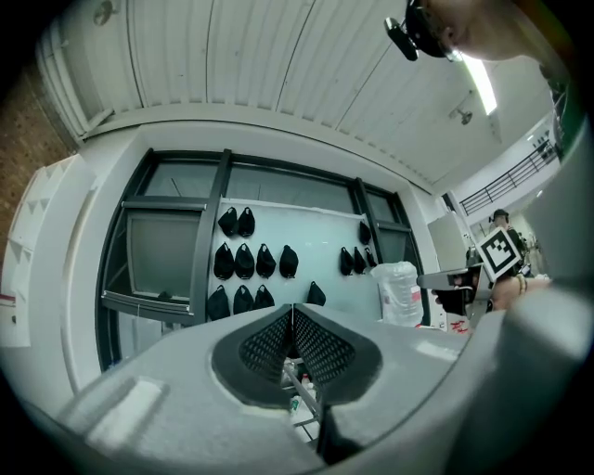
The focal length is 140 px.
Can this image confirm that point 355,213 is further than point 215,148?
Yes

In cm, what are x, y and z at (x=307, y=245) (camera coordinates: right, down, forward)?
(12.2, 10.4, 127.9)

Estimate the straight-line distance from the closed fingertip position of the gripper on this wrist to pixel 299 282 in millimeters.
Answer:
1075

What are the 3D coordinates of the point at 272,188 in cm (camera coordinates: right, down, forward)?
(-24.5, -50.5, 150.5)

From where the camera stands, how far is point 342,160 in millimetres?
1553

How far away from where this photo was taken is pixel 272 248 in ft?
3.819

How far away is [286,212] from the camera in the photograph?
1338 mm

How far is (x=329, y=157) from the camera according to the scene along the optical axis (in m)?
1.513

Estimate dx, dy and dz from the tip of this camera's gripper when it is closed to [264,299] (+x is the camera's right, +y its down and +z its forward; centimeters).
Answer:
(-22.4, 41.1, 82.2)

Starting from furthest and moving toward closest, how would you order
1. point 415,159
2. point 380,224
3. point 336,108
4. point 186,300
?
point 415,159, point 380,224, point 336,108, point 186,300

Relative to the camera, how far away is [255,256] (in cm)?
109.6

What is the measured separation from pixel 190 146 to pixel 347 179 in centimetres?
198.8

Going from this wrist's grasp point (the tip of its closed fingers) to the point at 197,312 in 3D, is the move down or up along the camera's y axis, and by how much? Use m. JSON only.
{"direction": "down", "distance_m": 0.445}

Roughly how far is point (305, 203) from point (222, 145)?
3.663ft

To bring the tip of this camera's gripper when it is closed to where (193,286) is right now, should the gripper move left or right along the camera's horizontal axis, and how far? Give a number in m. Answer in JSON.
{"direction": "left", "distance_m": 0.674}

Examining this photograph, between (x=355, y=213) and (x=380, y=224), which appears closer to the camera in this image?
(x=380, y=224)

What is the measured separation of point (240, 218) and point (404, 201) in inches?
99.78

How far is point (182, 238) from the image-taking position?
1014 millimetres

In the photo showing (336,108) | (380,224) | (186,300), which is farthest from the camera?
(380,224)

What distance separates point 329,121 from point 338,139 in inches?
9.14

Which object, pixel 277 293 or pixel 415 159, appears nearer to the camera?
pixel 277 293

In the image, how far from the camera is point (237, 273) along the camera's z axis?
987 mm

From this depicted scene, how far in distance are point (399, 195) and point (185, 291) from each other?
323.6 centimetres

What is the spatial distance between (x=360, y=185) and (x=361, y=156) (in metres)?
0.387

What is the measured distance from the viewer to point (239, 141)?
1.231m

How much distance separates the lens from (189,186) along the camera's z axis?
47.56 inches

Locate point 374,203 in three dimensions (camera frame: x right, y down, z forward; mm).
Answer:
(1272, -485, 2025)
